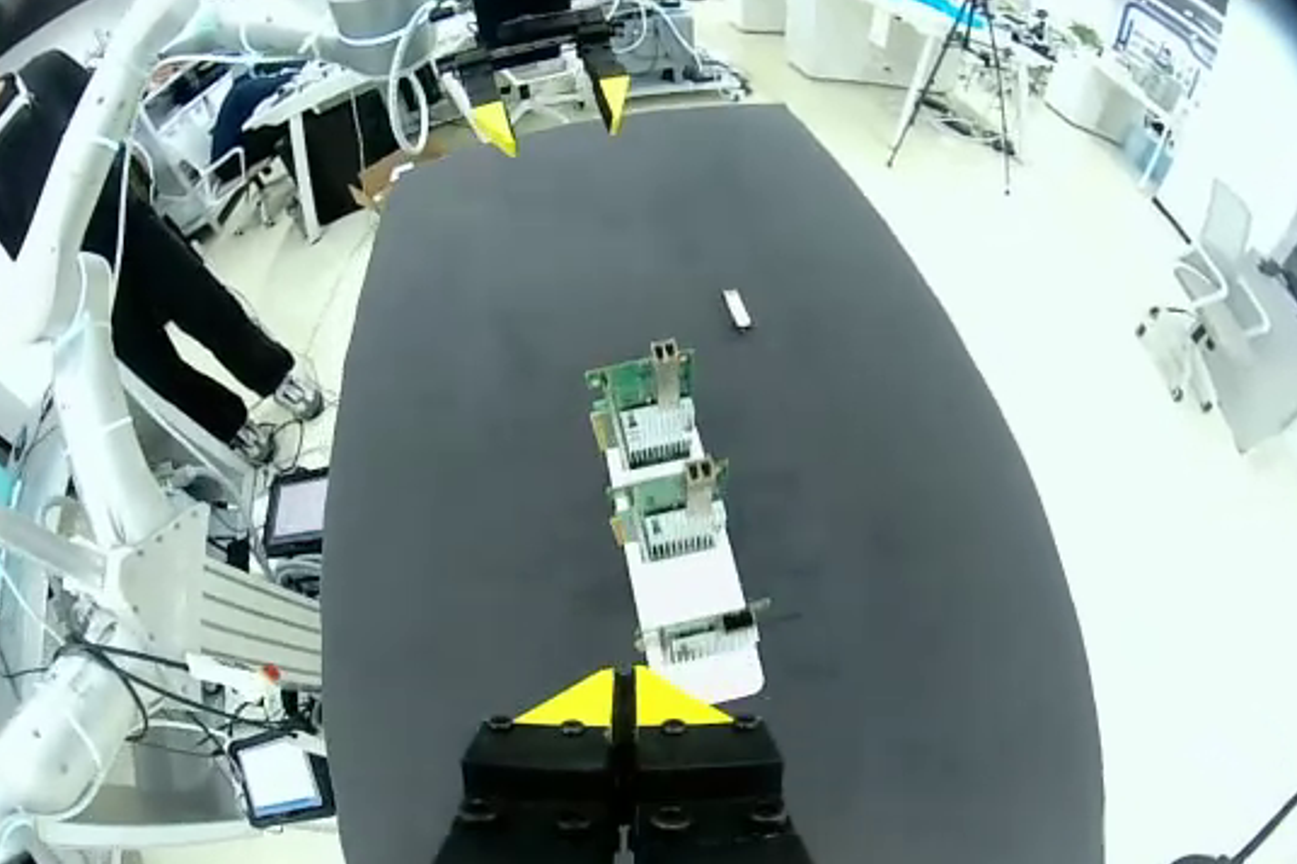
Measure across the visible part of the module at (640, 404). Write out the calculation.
True span ≈ 6.3 cm
Edges: (594, 409), (691, 399)
Span in pixels = √((691 − 594)² + (409 − 399)²) = 98 px
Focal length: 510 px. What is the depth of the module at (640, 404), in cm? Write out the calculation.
Depth = focal length × true span ÷ span in pixels = 510 × 6.3 ÷ 98 = 32.8 cm
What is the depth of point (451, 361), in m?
0.496
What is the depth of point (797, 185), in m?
0.573
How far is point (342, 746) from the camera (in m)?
0.346
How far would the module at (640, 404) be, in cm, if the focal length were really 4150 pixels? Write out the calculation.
Depth = focal length × true span ÷ span in pixels = 4150 × 6.3 ÷ 98 = 266.8 cm
